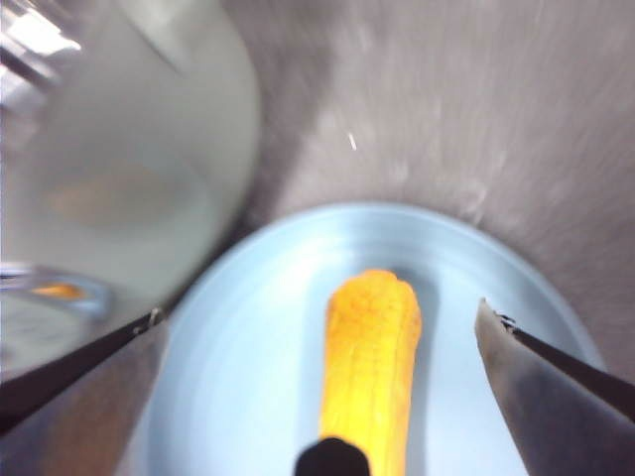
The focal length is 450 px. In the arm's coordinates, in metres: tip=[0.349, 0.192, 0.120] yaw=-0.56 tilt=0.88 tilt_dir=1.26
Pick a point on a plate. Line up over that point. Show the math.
Plate: at (234, 407)
Spot straight below the gripper: (361, 361)
Error right in the image ≈ -0.072 m
Error up in the image ≈ -0.012 m
Image right, in the arm's axes = (cos(yaw), sin(yaw)) = (cos(-0.56), sin(-0.56)) = (0.847, -0.531)
Image up, in the arm's axes = (-sin(yaw), cos(yaw)) = (0.531, 0.847)
Move = error right × image right + error up × image up = -0.072 × (0.847, -0.531) + (-0.012) × (0.531, 0.847) = (-0.067, 0.028) m
Target = tip + move = (0.349, 0.192) + (-0.067, 0.028) = (0.282, 0.220) m
Length of the move = √((-0.067)² + 0.028²) = 0.073 m
Lined up before moving (within 0.02 m)? 0.073 ≥ 0.02, so no
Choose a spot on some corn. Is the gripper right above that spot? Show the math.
Corn: at (373, 319)
Spot straight below the gripper: (361, 361)
Error right in the image ≈ 0.005 m
Error up in the image ≈ 0.016 m
Image right, in the arm's axes = (cos(yaw), sin(yaw)) = (cos(-0.56), sin(-0.56)) = (0.847, -0.531)
Image up, in the arm's axes = (-sin(yaw), cos(yaw)) = (0.531, 0.847)
Move = error right × image right + error up × image up = 0.005 × (0.847, -0.531) + 0.016 × (0.531, 0.847) = (0.013, 0.011) m
Target = tip + move = (0.349, 0.192) + (0.013, 0.011) = (0.362, 0.203) m
Length of the move = √(0.013² + 0.011²) = 0.017 m
Lined up (within 0.02 m)? 0.017 < 0.02, so yes
